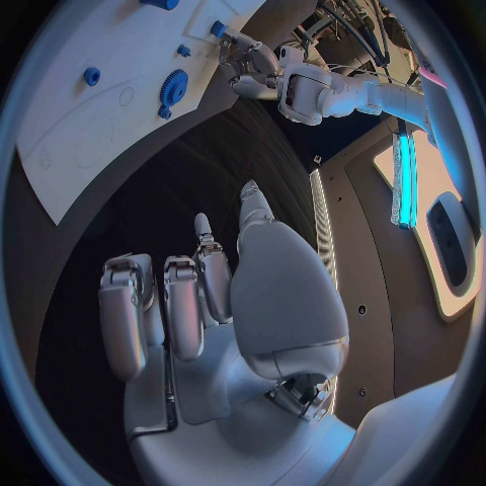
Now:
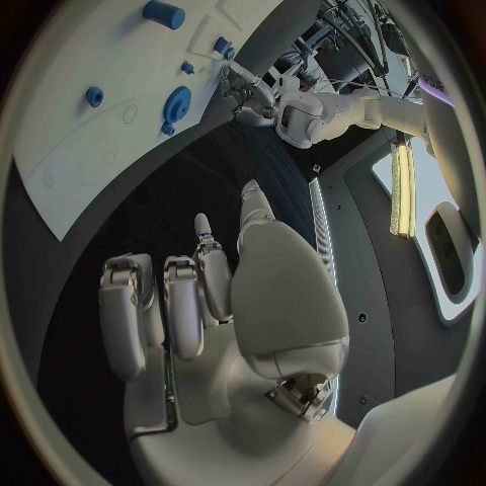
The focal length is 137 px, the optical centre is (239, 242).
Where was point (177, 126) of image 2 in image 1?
[174, 109]
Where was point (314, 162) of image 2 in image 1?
[315, 153]
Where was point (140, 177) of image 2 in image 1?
[137, 163]
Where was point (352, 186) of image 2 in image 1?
[353, 178]
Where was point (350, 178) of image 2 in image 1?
[351, 170]
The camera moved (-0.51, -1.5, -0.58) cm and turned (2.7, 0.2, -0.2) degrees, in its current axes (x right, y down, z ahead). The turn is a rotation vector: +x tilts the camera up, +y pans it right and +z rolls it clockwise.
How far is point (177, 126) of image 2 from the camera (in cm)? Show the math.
In image 1: (174, 109)
Lens distortion: too large to triangulate
Depth by eye ≈ 24.8 cm
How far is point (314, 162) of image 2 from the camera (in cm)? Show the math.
In image 1: (315, 153)
Lens distortion: too large to triangulate
Depth by eye ≈ 296.7 cm
